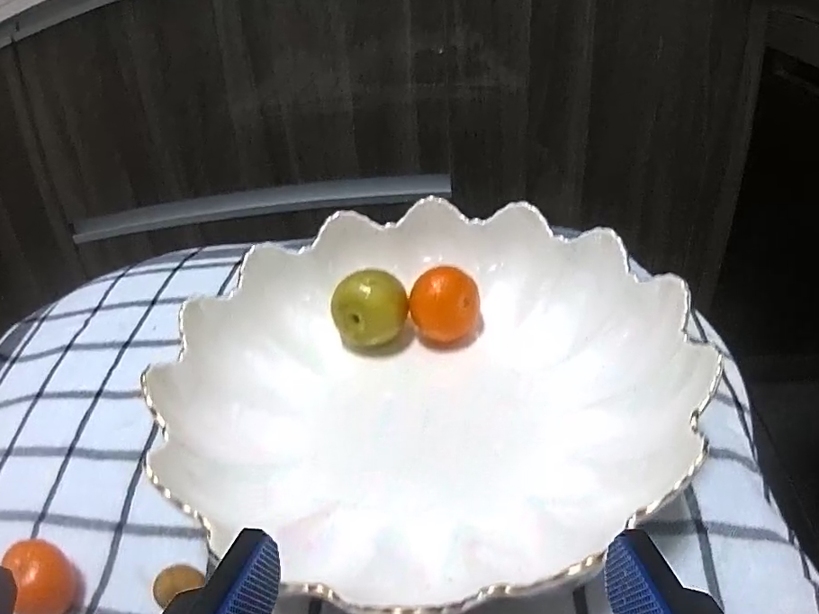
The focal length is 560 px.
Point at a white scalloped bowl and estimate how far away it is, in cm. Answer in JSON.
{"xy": [417, 481], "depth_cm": 27.3}
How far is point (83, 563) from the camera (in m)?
0.24
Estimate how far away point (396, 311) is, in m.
0.33
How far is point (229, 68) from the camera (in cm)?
56.3
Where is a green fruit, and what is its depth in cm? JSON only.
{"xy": [367, 306], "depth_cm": 32.2}
